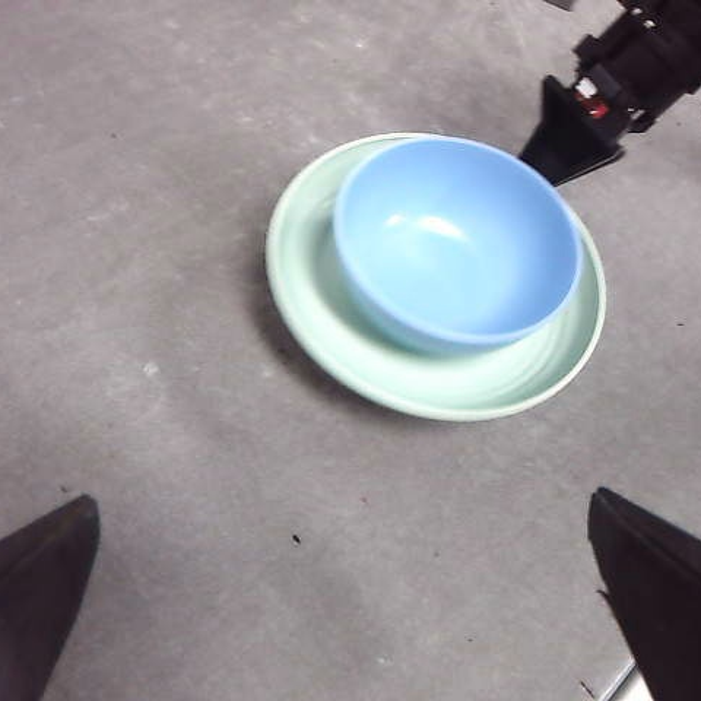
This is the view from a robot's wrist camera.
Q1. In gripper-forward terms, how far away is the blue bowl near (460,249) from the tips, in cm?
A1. 33.5 cm.

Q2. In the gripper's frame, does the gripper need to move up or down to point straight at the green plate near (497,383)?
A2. Down.

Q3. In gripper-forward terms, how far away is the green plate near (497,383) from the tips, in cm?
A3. 25.9 cm.

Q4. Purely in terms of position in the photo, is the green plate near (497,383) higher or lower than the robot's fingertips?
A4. Higher.

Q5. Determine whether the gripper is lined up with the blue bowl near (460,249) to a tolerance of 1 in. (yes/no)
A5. No.

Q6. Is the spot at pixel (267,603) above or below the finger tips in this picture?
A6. Below.

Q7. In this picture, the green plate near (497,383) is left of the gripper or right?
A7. Right.

